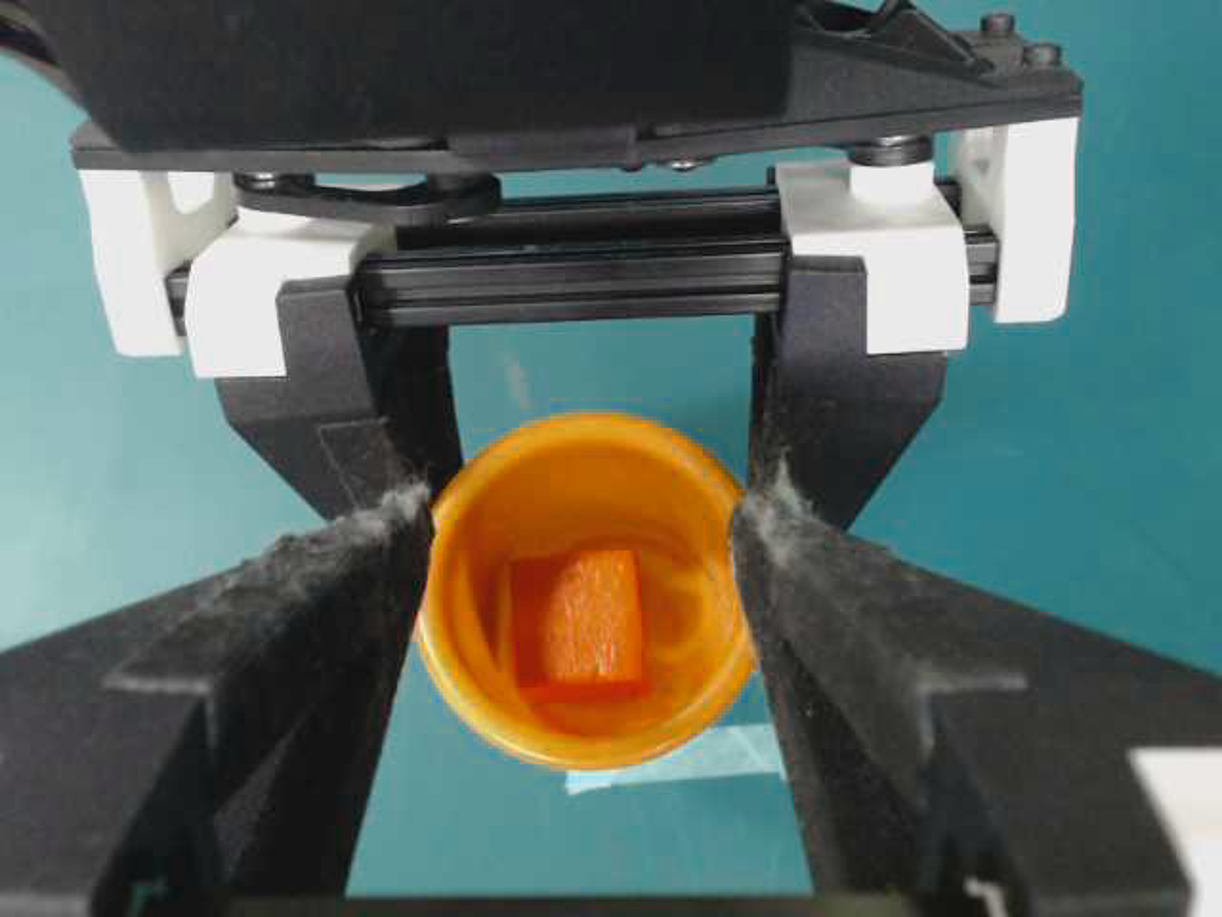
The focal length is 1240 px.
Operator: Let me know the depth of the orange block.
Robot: approximately 16.8 cm
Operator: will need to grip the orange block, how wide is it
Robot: approximately 1.8 cm
